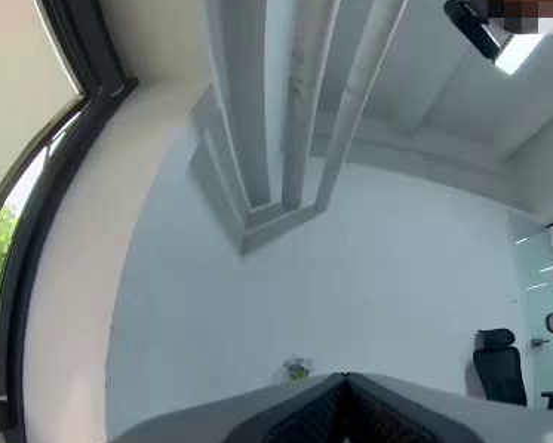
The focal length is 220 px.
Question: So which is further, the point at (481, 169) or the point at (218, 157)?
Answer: point at (481, 169)

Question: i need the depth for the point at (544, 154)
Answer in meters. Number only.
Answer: 1.60

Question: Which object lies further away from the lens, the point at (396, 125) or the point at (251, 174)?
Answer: point at (396, 125)

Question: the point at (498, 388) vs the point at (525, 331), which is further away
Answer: point at (525, 331)

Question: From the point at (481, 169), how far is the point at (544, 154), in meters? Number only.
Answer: 1.03

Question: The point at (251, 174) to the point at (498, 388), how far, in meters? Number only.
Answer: 2.29

